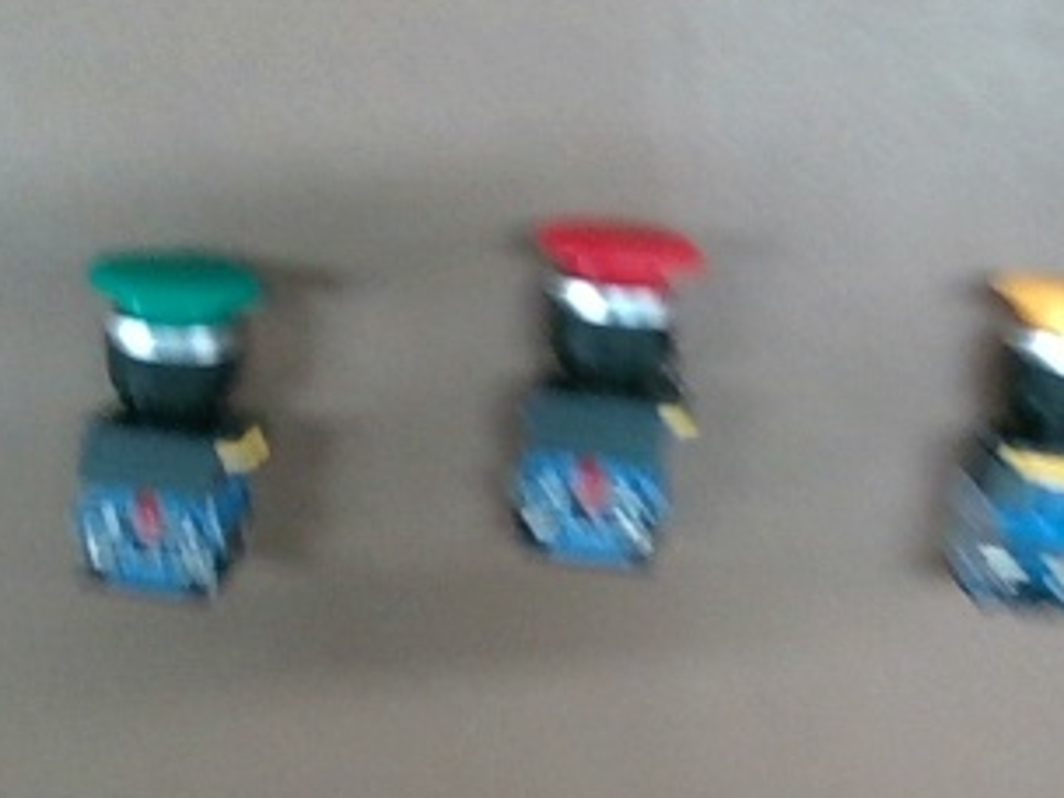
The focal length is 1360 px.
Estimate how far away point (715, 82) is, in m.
0.324
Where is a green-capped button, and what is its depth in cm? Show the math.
Location: (173, 288)
Opposite edges: (96, 288), (260, 288)
Span in pixels = 260 - 96 = 164 px
Actual span ≈ 3.5 cm
Depth = focal length · actual span / span in pixels = 1360 · 3.5 / 164 = 29.0 cm
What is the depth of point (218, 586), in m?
0.326
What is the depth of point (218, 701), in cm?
36.1
